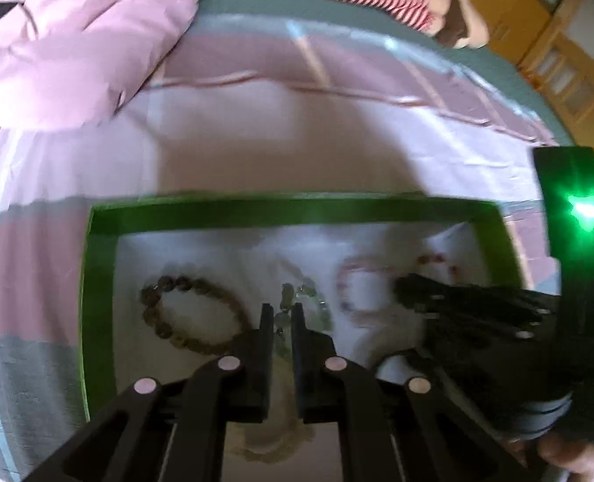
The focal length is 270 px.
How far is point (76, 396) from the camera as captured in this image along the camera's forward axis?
117 mm

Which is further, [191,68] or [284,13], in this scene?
[284,13]

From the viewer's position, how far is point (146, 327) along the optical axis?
0.149m

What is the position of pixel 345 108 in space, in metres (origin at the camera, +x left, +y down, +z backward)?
(-0.055, -0.148, -0.276)

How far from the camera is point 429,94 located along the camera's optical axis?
34.4cm

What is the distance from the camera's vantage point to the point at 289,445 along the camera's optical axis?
5.49 inches

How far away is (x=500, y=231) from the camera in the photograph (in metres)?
0.170

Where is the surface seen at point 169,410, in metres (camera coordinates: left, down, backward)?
(0.034, 0.047, -0.058)

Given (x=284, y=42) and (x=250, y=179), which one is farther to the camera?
(x=284, y=42)

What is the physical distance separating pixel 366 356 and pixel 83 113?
0.313 m

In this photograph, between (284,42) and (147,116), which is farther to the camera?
(284,42)

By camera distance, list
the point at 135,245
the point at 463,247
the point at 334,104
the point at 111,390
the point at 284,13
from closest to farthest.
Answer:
1. the point at 111,390
2. the point at 135,245
3. the point at 463,247
4. the point at 334,104
5. the point at 284,13

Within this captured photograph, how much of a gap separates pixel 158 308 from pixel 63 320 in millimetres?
82

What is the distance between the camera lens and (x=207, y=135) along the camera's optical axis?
0.728 ft

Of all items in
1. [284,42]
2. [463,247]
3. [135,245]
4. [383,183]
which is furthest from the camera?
[284,42]

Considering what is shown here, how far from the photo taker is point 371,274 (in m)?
0.199

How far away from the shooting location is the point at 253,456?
5.12 inches

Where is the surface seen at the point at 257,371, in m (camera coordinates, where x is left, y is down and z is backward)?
(0.012, 0.040, -0.076)

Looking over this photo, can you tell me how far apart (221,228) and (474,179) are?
1.013 feet

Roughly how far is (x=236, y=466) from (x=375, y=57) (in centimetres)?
52.6

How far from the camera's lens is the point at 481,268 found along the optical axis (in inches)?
7.53

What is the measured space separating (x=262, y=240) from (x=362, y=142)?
157 millimetres
